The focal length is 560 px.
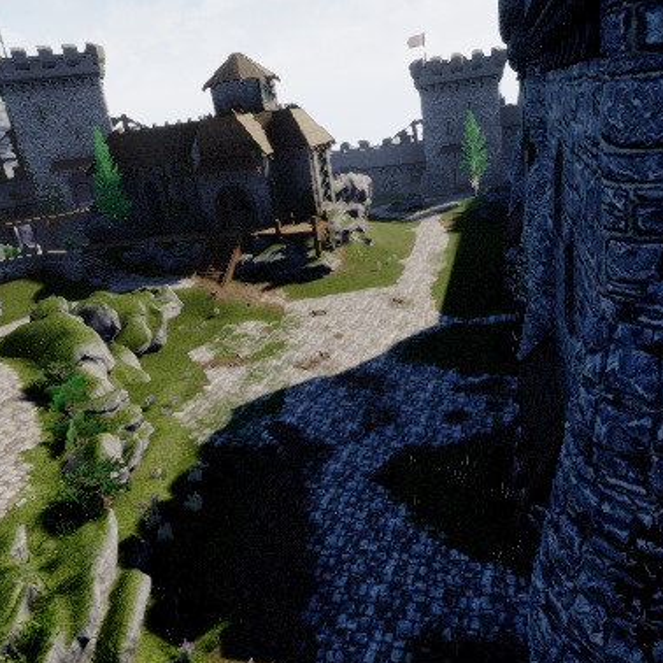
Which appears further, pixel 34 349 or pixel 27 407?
pixel 34 349

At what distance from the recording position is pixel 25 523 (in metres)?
17.8

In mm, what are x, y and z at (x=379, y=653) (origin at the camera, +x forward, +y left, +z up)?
(14404, -1236, -7998)

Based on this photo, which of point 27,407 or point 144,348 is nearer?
point 27,407

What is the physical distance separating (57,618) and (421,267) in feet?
115

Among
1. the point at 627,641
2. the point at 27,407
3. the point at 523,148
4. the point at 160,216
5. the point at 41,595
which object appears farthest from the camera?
the point at 160,216

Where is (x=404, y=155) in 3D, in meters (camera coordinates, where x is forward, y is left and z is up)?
(78.08, -10.43, 25.13)

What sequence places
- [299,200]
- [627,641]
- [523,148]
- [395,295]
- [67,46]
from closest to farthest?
[627,641], [523,148], [395,295], [299,200], [67,46]

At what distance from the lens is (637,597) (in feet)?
25.2

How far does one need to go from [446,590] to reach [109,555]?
925 centimetres

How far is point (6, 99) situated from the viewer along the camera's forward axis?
6000 cm

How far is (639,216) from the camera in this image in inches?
260

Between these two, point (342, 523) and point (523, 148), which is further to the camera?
point (523, 148)

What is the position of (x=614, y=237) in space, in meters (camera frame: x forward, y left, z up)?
(6.92, -3.58, 1.20)

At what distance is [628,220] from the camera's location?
670cm

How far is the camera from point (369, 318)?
3500 centimetres

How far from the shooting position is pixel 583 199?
346 inches

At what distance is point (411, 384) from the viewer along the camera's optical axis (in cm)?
2691

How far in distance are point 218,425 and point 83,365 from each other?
7.52 meters

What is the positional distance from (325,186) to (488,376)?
29.5m

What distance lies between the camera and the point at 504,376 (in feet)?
87.1

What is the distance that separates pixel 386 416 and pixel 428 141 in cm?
5794

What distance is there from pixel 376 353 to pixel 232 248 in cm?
1865
